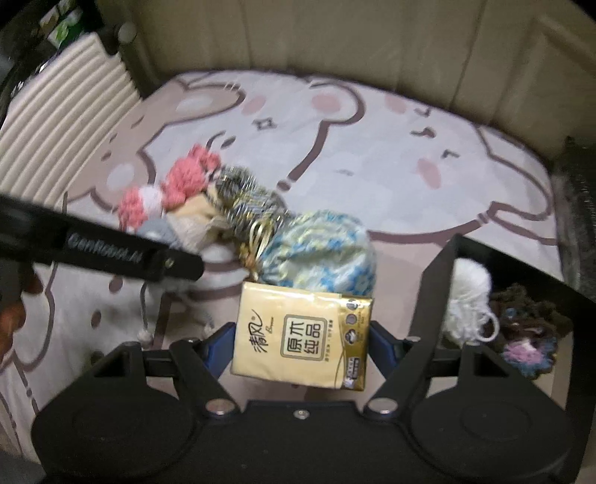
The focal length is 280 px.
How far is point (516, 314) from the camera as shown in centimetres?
17.2

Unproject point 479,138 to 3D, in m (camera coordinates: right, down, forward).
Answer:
(0.257, -0.176, 0.319)

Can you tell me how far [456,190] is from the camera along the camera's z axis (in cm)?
28.4

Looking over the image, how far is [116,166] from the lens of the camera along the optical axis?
0.333m

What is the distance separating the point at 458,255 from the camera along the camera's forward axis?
19.3 centimetres

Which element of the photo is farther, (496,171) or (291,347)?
(496,171)

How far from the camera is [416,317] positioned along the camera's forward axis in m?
0.216

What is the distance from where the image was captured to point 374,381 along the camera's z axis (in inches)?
7.77

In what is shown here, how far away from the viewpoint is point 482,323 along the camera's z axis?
0.174m

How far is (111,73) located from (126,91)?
5.8 cm

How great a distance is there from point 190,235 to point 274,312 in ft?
0.464

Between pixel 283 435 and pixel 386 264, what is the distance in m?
0.217

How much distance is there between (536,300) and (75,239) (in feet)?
1.068

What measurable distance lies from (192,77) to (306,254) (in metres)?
0.460

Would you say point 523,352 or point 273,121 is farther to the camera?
point 273,121

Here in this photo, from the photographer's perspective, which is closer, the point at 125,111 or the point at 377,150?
the point at 377,150

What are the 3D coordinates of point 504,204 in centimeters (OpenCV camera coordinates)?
(24.9, -6.8, 27.7)

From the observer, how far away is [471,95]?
12.20 inches

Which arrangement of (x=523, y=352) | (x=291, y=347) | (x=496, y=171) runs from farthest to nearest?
(x=496, y=171), (x=523, y=352), (x=291, y=347)

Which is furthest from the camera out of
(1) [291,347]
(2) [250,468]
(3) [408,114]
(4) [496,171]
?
(3) [408,114]

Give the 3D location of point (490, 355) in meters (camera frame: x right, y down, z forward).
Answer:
(0.060, 0.031, 0.071)

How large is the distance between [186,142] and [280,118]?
0.134 metres

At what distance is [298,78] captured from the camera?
38.1 cm
